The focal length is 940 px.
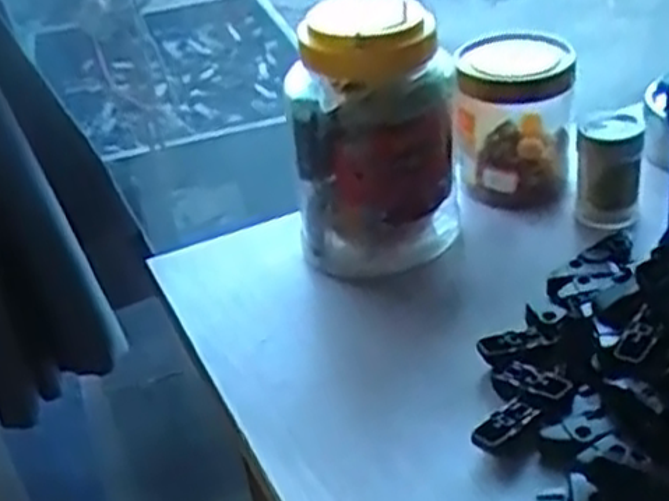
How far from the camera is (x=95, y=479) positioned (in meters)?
1.251

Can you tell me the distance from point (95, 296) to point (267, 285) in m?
0.114

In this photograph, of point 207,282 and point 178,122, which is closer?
point 207,282

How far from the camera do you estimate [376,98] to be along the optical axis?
0.599 metres

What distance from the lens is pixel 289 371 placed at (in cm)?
59.4

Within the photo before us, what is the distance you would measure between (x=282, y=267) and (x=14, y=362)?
0.196 meters

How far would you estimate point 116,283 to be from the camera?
2.518 feet

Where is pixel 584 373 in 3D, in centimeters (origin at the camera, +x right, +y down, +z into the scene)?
(14.0, 6.9, 52.1)

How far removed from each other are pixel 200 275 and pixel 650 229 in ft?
1.066

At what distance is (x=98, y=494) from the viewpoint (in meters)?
1.272

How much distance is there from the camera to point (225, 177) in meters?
1.215

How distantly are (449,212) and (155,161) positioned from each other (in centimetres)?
58.7

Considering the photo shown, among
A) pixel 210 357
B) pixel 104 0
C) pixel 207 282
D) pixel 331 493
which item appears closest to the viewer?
pixel 331 493

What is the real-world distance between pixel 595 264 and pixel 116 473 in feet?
2.749

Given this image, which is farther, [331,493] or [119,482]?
[119,482]

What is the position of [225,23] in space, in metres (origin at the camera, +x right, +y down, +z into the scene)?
(-0.194, -0.407, 1.714)

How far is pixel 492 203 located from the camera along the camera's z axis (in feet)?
2.330

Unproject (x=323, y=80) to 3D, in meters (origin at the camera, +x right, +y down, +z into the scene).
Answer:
(-0.007, -0.106, 0.593)

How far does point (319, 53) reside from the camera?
0.584 m

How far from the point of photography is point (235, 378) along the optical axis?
0.568 metres

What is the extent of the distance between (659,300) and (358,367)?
0.627 ft

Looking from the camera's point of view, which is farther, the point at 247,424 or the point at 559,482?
the point at 247,424

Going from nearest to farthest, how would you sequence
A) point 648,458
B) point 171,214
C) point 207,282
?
1. point 648,458
2. point 207,282
3. point 171,214
